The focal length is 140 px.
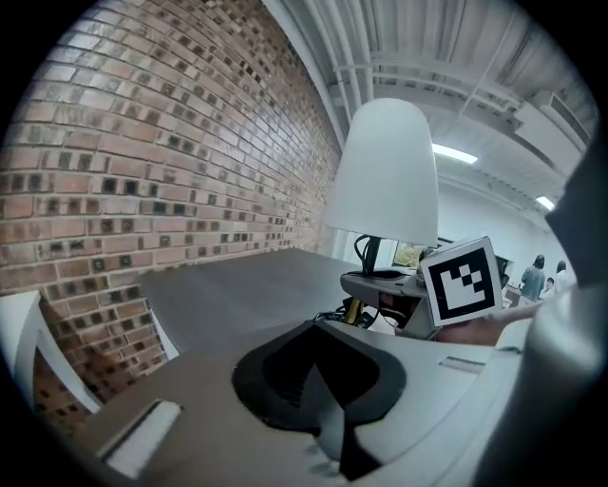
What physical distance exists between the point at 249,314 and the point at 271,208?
76.4cm

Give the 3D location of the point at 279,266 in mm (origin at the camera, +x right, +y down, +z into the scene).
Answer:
(-153, 123, 776)

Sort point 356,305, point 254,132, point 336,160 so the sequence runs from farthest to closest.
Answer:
point 336,160 → point 254,132 → point 356,305

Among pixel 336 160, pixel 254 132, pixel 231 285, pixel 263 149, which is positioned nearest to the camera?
pixel 231 285

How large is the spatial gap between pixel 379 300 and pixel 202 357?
313 millimetres

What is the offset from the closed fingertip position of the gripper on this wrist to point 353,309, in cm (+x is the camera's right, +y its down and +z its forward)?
(6.5, 5.0, 10.1)

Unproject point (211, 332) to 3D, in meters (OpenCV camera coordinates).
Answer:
(-0.212, 0.194, 0.252)

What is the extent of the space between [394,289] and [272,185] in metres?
0.956

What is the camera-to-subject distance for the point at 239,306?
37.0 centimetres

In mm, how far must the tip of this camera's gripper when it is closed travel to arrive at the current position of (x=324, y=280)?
619

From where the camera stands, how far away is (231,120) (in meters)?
0.497

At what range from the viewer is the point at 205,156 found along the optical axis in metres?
0.467

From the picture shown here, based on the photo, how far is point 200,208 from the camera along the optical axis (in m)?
0.522

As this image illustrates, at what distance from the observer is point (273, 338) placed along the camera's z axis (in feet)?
0.946

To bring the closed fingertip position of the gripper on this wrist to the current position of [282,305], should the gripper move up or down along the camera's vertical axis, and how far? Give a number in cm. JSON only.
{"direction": "down", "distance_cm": 13.9}

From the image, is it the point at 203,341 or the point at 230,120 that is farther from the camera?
the point at 230,120

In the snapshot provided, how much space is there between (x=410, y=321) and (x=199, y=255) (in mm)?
745

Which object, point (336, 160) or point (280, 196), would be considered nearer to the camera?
point (280, 196)

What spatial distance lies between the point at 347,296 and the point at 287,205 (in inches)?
33.72

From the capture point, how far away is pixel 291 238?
133.2 cm

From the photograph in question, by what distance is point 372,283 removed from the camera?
0.158 m

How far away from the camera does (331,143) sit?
1.675m

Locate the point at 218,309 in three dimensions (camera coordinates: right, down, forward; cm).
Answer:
(-23.9, 17.6, 33.2)

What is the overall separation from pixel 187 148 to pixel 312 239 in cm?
158.8

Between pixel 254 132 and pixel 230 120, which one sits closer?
pixel 230 120

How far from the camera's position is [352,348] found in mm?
66

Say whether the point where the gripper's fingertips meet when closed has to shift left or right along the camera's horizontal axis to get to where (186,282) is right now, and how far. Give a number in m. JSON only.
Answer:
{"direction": "left", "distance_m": 0.424}
